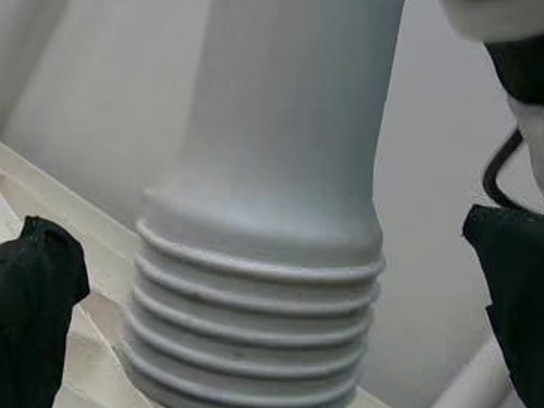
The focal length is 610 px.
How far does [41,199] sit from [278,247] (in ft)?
1.277

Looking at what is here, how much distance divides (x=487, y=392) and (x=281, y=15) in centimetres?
45.8

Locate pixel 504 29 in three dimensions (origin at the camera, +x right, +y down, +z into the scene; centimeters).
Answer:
(5.6, -4.2, 14.5)

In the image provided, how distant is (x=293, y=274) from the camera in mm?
97

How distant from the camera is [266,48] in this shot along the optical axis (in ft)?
0.325

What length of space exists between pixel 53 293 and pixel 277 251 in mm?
35

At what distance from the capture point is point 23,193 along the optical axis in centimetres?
44.1

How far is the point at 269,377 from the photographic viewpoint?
0.321 feet

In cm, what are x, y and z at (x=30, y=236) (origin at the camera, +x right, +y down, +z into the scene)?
(-3.5, 0.5, 8.7)

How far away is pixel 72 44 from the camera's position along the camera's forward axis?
1.626ft

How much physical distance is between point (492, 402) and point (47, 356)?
47.3 centimetres

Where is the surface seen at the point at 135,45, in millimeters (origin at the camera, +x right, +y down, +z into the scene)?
(-115, -133, 496)

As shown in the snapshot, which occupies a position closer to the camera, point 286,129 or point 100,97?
point 286,129

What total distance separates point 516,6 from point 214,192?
0.087 meters

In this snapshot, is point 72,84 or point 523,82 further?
point 72,84

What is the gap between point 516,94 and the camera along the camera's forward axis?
0.168 m

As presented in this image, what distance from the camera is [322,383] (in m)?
0.102

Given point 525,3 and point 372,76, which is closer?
point 372,76

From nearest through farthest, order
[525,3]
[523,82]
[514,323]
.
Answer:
[514,323] → [525,3] → [523,82]

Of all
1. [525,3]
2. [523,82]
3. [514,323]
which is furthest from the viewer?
[523,82]

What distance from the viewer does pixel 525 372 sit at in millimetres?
88

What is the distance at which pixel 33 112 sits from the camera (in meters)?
0.504

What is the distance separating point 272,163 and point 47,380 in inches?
1.89
